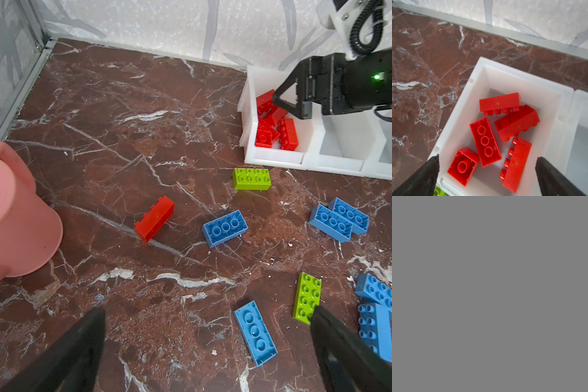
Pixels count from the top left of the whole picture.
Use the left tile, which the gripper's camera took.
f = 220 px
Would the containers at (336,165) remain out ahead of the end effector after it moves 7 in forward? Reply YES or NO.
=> YES
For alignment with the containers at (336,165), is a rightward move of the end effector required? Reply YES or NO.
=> YES
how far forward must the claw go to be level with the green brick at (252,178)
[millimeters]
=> That'd be 294 mm.
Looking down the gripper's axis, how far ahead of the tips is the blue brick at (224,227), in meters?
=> About 0.226 m, forward only.
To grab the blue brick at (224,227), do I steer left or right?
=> right
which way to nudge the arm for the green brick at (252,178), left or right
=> Right, judging by the image.
